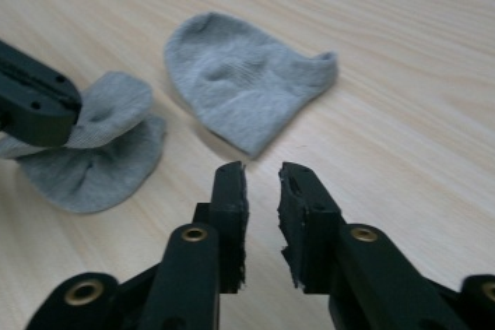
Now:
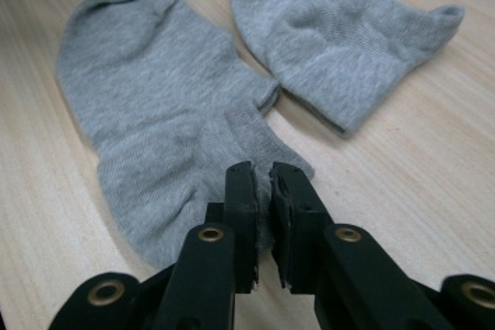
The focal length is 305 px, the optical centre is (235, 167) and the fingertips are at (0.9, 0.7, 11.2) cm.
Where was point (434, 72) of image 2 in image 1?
[331, 98]
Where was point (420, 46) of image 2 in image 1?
[308, 84]
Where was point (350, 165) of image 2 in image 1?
[267, 179]
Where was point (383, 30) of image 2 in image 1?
[281, 74]
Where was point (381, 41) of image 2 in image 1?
[280, 83]
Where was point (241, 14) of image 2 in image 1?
[174, 72]
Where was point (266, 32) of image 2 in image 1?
[193, 85]
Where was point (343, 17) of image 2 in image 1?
[247, 69]
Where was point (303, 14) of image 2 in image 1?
[215, 70]
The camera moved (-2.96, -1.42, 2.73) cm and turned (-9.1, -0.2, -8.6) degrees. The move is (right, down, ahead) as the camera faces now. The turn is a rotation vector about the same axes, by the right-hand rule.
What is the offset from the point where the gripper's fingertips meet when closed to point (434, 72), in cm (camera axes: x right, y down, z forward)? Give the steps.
Same point in image 1: (331, 98)
Lens distortion: small
With the camera's turn undone = (331, 98) rotated by (9.1, 0.2, 8.6) degrees = (350, 61)
Disparity in x = 350 − 434 = -84 px
Pixels from centre = 350 − 235 = 115 px
Depth = (focal length × move right − pixels from centre × move ahead) ÷ disparity = (305 × (-2.96) − 115 × 2.73) ÷ (-84) = (-902.8 − 313.95) ÷ (-84) = -1216.75 ÷ (-84) = 14.5 cm
Right of the camera = (x − centre x) × depth ÷ focal length = (434 − 235) × 14.5 ÷ 305 = 9.5 cm
Down from the camera = (y − centre y) × depth ÷ focal length = (72 − 167) × 14.5 ÷ 305 = -4.5 cm
From the fingertips = (right, down, depth) − fingertips = (9.5, -4.5, 14.5) − (0.9, 0.7, 11.2) = (8.6, -5.2, 3.3) cm
Between the fingers? no
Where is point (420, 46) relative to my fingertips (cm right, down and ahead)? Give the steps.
Same point in image 1: (308, 84)
Lens distortion: small
With the camera's turn undone = (308, 84) rotated by (9.1, 0.2, 8.6) degrees = (329, 42)
Disparity in x = 329 − 420 = -91 px
Pixels from centre = 329 − 235 = 94 px
Depth = (focal length × move right − pixels from centre × move ahead) ÷ disparity = (305 × (-2.96) − 94 × 2.73) ÷ (-91) = (-902.8 − 256.62) ÷ (-91) = -1159.42 ÷ (-91) = 12.7 cm
Right of the camera = (x − centre x) × depth ÷ focal length = (420 − 235) × 12.7 ÷ 305 = 7.7 cm
Down from the camera = (y − centre y) × depth ÷ focal length = (46 − 167) × 12.7 ÷ 305 = -5.0 cm
From the fingertips = (right, down, depth) − fingertips = (7.7, -5.0, 12.7) − (0.9, 0.7, 11.2) = (6.8, -5.7, 1.5) cm
Between the fingers? no
